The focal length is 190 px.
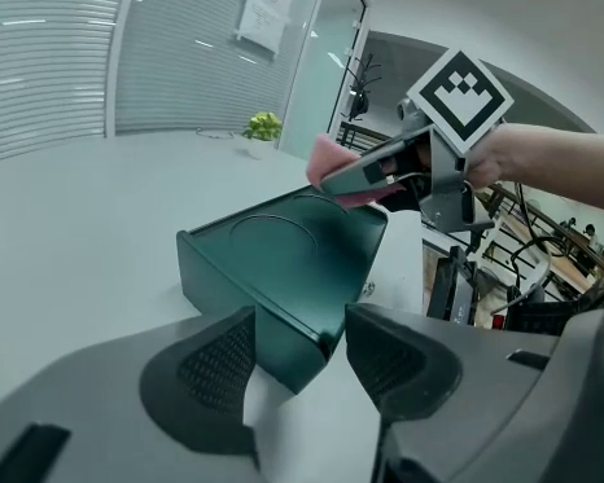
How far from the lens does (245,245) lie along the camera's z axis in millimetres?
148

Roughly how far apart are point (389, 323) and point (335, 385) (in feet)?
0.354

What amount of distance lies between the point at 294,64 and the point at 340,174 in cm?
131.2

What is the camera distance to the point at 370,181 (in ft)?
0.567

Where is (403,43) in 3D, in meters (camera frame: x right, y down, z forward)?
(1.104, -2.043, 1.298)

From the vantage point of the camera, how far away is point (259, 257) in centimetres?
14.2

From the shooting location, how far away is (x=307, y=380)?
0.113 meters

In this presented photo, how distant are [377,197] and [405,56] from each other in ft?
10.699

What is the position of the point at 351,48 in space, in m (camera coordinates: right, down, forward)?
(0.525, -1.937, 1.389)

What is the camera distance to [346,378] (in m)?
0.145

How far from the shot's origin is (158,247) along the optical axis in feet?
0.649

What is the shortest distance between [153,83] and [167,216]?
2.265ft

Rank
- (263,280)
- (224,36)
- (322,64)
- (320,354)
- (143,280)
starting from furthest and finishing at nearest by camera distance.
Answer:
(322,64) > (224,36) > (143,280) > (263,280) > (320,354)

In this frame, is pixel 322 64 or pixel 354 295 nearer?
pixel 354 295

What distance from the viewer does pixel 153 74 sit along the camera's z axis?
45.2 centimetres

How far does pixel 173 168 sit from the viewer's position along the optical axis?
36.9cm

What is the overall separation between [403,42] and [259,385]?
8.837 feet

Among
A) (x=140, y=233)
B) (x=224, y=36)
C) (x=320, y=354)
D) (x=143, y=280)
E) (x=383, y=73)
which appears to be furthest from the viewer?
(x=383, y=73)

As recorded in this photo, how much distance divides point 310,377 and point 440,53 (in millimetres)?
2719

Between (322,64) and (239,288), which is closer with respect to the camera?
(239,288)

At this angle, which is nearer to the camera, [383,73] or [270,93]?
[270,93]

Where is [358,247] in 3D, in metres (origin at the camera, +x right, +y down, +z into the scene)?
(0.054, 0.007, 0.185)

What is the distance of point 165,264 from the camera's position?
0.184 metres
